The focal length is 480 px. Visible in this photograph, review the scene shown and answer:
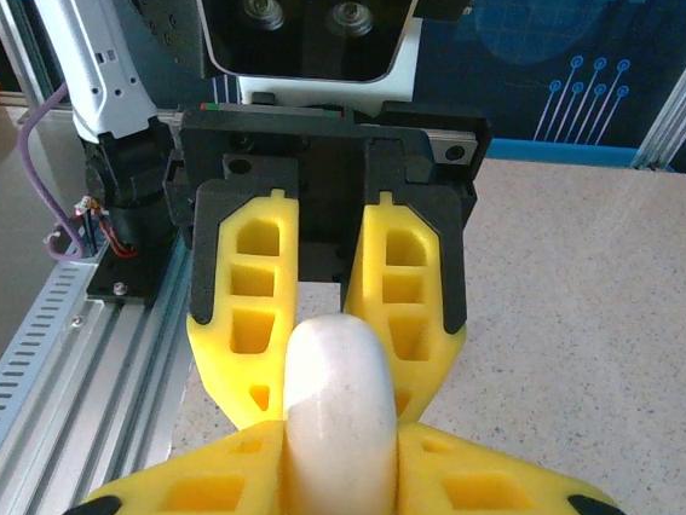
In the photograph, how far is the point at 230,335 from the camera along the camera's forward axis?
0.353 ft

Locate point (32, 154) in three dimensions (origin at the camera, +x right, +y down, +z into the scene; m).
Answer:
(-0.440, -0.146, 0.659)

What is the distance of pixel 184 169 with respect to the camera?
153mm

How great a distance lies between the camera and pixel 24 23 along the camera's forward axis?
0.660 m

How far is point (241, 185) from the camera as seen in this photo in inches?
4.82

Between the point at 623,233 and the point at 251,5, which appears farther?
the point at 623,233

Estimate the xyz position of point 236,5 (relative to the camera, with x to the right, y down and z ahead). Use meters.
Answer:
(-0.021, -0.050, 0.094)

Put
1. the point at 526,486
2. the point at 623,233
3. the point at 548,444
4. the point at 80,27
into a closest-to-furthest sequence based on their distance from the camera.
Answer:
the point at 526,486, the point at 80,27, the point at 548,444, the point at 623,233

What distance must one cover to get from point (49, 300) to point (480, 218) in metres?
0.522

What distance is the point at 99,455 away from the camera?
0.367 metres

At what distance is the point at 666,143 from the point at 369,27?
90.2 cm

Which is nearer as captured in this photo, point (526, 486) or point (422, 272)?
point (526, 486)

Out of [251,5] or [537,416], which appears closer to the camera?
[251,5]

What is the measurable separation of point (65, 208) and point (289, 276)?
0.577 meters

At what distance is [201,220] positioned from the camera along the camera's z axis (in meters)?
0.117

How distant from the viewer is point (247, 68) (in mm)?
111

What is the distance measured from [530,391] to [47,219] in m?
0.576

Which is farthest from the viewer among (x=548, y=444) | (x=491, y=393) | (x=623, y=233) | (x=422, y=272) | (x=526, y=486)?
(x=623, y=233)

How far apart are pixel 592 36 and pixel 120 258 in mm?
727

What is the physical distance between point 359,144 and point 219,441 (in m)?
0.088

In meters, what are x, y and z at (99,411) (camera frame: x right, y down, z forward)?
(-0.207, 0.131, 0.393)

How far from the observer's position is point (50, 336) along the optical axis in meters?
0.442

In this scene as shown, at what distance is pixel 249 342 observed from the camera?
115 mm
